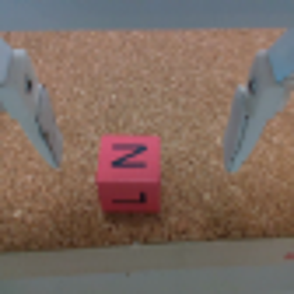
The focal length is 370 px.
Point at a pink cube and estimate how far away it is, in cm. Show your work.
Location: (127, 176)
Edge pixels: (127, 138), (127, 211)
Span in the image = 211 − 138 = 73 px
Actual span ≈ 4.2 cm
Depth = focal length × actual span ÷ span in the image = 370 × 4.2 ÷ 73 = 21.3 cm
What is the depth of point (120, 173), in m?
0.20
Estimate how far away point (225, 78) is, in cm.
29.7
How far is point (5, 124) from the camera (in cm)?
26.5
